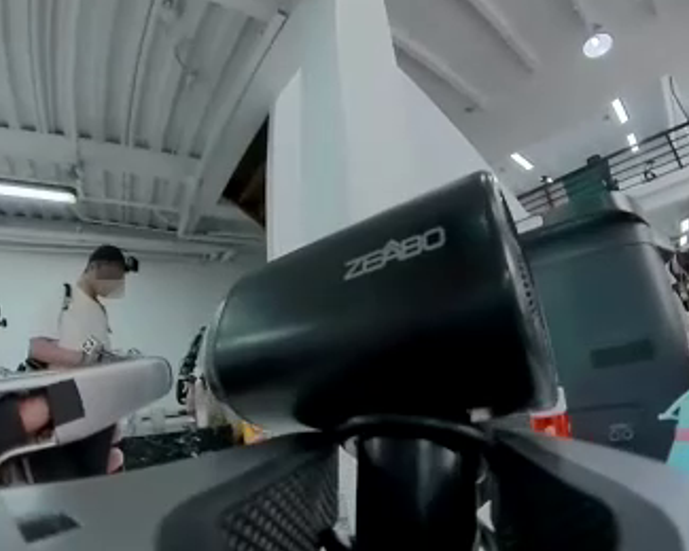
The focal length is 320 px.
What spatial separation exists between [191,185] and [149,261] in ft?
5.08

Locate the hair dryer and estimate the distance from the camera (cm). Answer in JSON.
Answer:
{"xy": [372, 323], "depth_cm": 9.0}

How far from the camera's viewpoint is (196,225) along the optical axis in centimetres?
346.7

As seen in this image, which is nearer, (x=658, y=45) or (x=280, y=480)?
(x=280, y=480)

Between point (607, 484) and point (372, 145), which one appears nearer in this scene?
point (607, 484)

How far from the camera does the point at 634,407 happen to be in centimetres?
41.9

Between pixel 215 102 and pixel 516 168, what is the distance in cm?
580.9

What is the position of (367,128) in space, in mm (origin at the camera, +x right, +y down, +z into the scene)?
(48, -363, 750)

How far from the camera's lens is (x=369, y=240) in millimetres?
98

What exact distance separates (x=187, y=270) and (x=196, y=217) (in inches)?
40.99

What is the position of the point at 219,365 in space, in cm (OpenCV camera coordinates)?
(-4.7, 3.3, 11.8)

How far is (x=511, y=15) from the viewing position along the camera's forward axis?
3973 millimetres

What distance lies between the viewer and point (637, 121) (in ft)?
12.58

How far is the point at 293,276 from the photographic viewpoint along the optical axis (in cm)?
11.0

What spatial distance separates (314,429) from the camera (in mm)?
108

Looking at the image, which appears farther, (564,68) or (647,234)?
(564,68)

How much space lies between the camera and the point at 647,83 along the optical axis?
11.268 feet

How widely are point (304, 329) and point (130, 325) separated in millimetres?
4195
